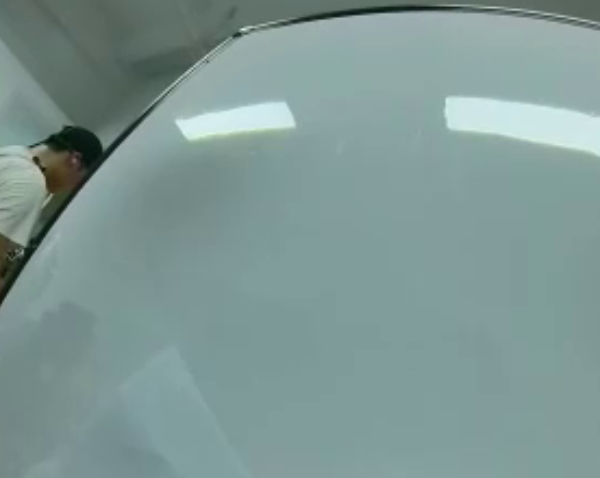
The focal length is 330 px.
In terms of distance to the camera, between pixel (51,298) and pixel (298,446) the larger belongs to pixel (51,298).
The estimated distance from pixel (411,331) to pixel (407,38) is 31.6 cm.
Measured from the camera, pixel (438,183) is 17.4 cm away.
